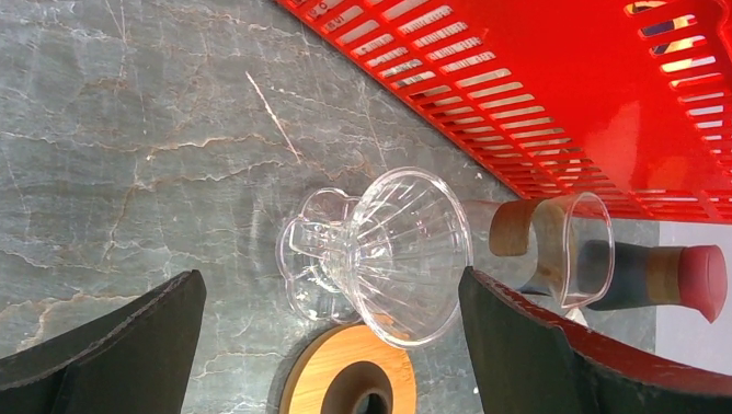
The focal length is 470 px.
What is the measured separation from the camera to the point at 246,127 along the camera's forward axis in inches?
11.89

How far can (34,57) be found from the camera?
225mm

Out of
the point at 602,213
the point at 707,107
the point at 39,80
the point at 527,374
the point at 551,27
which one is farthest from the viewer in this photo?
the point at 602,213

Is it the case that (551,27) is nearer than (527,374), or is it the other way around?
(527,374)

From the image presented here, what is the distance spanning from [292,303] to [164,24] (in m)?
0.189

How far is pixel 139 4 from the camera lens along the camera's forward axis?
0.262 meters

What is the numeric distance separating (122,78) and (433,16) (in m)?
0.180

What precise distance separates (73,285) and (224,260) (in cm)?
8.3

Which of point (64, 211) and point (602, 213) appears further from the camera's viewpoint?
point (602, 213)

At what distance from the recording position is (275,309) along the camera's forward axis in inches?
12.01

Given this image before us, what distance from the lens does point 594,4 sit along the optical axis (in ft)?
0.782

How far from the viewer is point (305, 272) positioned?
0.323 meters

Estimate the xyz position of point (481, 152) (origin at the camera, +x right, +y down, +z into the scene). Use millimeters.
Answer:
(103, -48, 435)

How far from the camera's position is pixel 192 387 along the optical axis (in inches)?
10.39

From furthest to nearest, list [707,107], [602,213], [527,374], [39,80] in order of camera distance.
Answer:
[602,213]
[707,107]
[39,80]
[527,374]

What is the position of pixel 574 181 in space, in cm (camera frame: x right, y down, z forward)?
(18.1, -2.2, 42.5)

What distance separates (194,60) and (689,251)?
1.745ft

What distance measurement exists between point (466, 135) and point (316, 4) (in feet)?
0.561

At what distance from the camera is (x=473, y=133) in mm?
402

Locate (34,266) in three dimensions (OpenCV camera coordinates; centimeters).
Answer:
(-16.1, 2.9, 21.7)

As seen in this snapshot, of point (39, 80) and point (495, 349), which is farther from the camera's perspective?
point (39, 80)

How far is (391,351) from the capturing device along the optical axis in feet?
1.168

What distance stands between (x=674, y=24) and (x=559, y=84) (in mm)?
72
